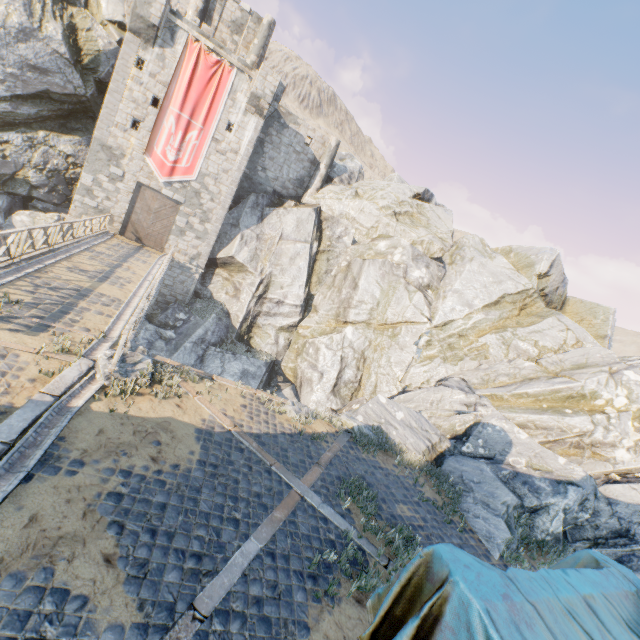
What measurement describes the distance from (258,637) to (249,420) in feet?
16.4

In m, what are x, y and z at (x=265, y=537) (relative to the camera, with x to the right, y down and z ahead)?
(-0.98, 3.91, 5.75)

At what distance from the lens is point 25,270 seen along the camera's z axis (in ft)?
35.8

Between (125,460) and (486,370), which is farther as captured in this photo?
(486,370)

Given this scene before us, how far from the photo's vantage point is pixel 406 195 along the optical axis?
29.5 metres

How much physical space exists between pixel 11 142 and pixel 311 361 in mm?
23040

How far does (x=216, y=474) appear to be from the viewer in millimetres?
6609

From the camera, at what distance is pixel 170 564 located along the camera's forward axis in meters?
4.65

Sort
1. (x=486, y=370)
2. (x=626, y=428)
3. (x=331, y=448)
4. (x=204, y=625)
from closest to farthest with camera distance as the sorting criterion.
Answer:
1. (x=204, y=625)
2. (x=331, y=448)
3. (x=626, y=428)
4. (x=486, y=370)

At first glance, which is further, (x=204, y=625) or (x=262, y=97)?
(x=262, y=97)

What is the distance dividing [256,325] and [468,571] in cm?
2331

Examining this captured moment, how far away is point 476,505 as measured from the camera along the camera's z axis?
9797 millimetres

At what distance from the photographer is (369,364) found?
832 inches

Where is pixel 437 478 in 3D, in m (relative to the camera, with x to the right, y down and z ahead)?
(3.95, 5.32, 10.75)

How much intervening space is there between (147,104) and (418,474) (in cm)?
2592

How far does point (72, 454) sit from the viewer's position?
555 centimetres

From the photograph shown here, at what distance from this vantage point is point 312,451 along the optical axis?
8.98 m

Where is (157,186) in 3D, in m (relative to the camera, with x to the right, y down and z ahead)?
(-11.35, -9.33, 22.36)

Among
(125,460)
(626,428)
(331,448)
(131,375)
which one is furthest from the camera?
(626,428)

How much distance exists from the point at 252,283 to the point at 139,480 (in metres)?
20.6

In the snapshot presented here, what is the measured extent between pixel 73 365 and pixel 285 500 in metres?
5.78

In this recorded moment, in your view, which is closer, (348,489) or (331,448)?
(348,489)

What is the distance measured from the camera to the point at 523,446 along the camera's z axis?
41.5 ft
